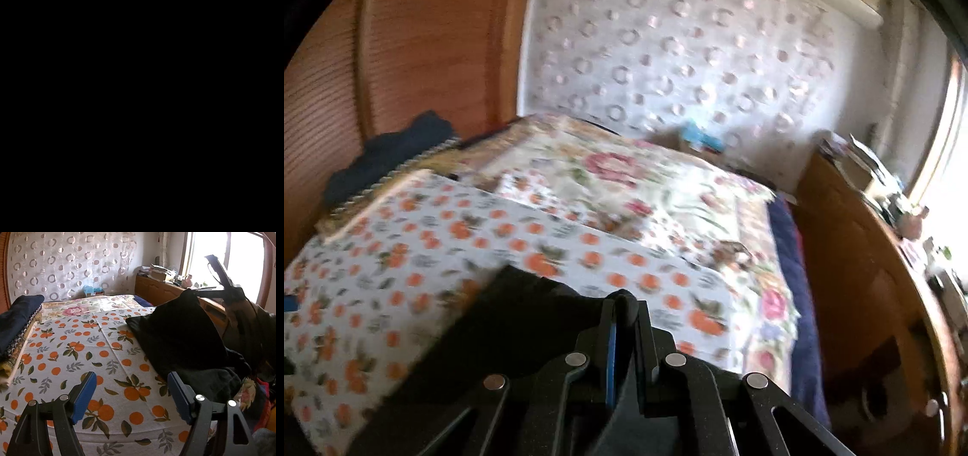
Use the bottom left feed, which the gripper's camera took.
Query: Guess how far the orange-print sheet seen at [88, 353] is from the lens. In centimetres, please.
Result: 24.2 centimetres
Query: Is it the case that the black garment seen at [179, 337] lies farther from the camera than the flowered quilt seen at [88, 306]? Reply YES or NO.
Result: NO
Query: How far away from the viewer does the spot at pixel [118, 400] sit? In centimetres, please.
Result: 16.9 centimetres
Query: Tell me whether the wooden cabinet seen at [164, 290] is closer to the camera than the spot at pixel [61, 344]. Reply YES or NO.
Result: NO
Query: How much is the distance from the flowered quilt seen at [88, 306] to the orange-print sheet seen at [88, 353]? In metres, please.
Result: 1.032 metres
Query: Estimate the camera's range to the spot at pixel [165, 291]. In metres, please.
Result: 1.658 metres
